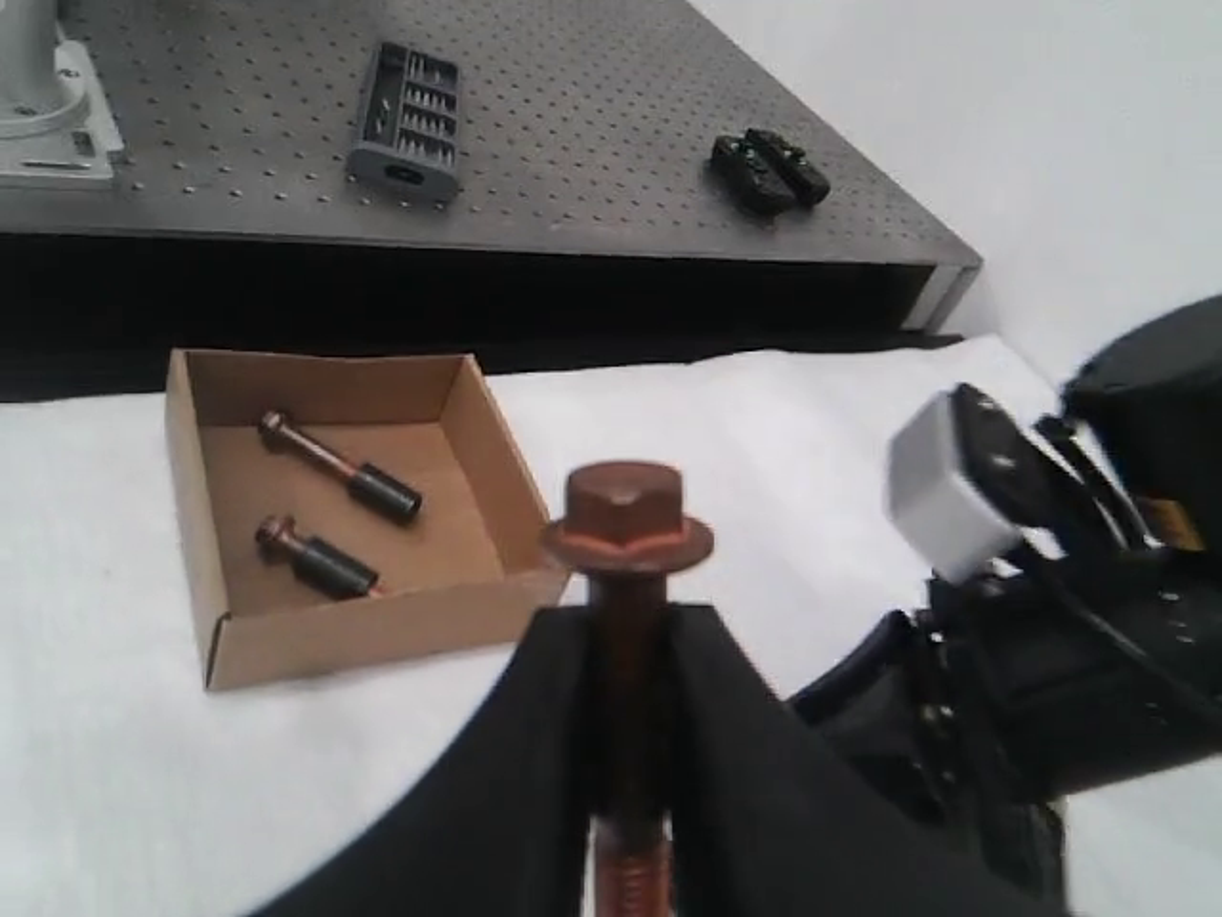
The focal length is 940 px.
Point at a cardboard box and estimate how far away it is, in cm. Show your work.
Pixel: (447, 553)
Edge pixels: (180, 524), (525, 469)
Size in the image = sqrt((525 - 180)^2 + (524 - 469)^2) = 349 px
True size: about 15.3 cm
Distance from the camera = focal length * true size / size in the image = 940 * 15.3 / 349 = 41.2 cm
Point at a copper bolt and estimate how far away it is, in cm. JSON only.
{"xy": [625, 533], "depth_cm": 10.3}
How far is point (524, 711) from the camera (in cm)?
8.9
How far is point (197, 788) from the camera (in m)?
0.34
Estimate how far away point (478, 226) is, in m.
0.57
